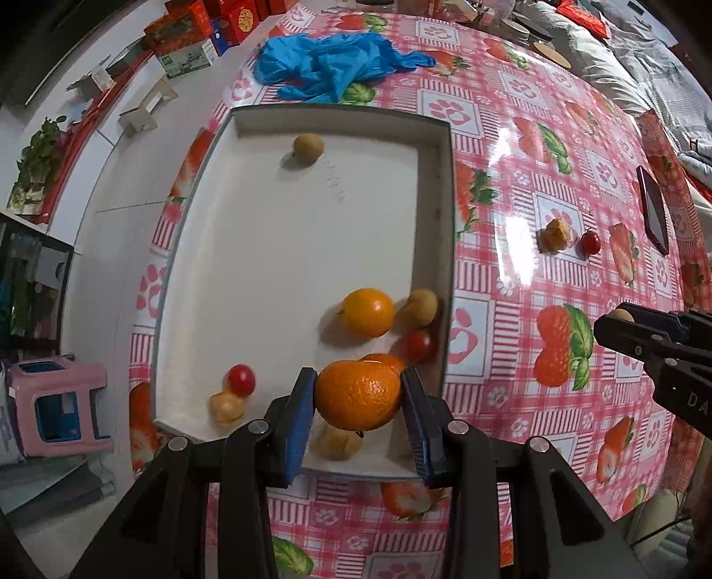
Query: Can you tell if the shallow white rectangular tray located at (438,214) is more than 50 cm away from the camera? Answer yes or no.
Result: no
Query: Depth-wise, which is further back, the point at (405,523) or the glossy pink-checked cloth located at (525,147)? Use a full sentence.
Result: Depth comparison of the point at (405,523) and the glossy pink-checked cloth located at (525,147): the farther is the glossy pink-checked cloth located at (525,147).
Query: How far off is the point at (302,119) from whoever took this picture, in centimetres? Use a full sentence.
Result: From where the picture was taken, the point at (302,119) is about 21.8 cm away.
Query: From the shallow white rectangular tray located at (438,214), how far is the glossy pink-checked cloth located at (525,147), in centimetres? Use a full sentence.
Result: The estimated distance from the glossy pink-checked cloth located at (525,147) to the shallow white rectangular tray located at (438,214) is 16.7 cm.
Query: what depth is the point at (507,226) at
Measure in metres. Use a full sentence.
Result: Relative to the camera, the point at (507,226) sits at a depth of 0.223 m.
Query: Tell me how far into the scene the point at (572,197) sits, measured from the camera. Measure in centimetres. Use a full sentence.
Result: The point at (572,197) appears at a camera distance of 23.1 cm.
